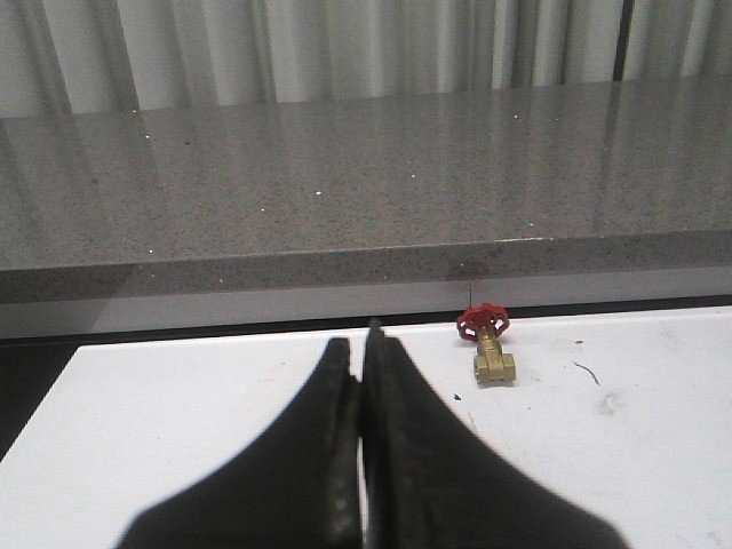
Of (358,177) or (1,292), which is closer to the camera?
(1,292)

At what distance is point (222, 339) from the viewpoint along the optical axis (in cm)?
60.0

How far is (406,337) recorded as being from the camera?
585mm

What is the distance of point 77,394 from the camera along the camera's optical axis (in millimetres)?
537

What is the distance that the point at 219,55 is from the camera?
1073 millimetres

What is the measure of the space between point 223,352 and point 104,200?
285mm

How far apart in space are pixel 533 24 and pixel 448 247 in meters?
0.712

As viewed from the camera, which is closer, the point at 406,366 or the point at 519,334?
the point at 406,366

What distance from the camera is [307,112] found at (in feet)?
3.452

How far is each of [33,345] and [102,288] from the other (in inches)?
4.47

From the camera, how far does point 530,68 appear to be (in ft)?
3.676

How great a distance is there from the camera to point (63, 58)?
1078 mm

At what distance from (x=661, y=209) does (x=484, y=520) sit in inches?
24.43

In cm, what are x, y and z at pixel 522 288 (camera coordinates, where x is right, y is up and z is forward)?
(16.3, -4.2, 59.1)

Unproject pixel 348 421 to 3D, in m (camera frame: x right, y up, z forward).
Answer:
(-0.003, -0.029, 0.096)

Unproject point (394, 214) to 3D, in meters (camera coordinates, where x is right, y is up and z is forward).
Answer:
(0.030, 0.039, 0.628)

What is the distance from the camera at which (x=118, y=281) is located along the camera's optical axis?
576 mm

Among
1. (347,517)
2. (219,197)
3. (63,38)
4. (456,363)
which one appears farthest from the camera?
(63,38)

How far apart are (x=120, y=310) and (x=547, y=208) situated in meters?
0.471

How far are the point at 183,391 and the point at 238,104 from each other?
0.747 meters

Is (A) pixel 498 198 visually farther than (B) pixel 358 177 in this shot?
No

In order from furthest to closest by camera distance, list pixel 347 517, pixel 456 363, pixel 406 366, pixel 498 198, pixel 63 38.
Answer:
pixel 63 38 > pixel 498 198 > pixel 456 363 > pixel 406 366 > pixel 347 517

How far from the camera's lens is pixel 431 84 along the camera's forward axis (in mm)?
1121
